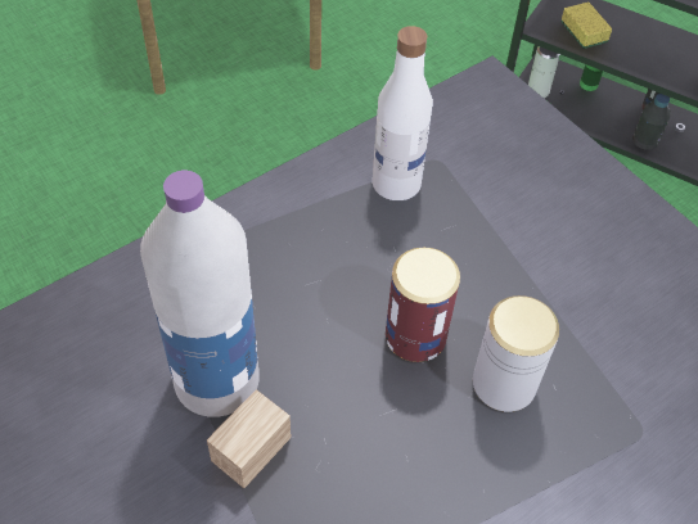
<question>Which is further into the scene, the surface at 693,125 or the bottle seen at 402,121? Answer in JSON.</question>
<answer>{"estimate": "surface at 693,125"}</answer>
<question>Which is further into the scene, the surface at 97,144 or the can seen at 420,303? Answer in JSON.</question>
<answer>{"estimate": "surface at 97,144"}</answer>
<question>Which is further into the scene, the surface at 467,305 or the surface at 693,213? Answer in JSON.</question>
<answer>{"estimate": "surface at 693,213"}</answer>
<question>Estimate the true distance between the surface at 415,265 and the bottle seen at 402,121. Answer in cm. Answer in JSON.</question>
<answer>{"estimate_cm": 18.1}</answer>
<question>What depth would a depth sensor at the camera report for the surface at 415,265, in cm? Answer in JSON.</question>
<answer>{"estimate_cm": 90.2}</answer>
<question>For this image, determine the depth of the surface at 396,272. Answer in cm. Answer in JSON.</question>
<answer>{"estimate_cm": 89.7}</answer>
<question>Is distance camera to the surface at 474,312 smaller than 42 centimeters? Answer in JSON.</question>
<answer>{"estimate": false}</answer>
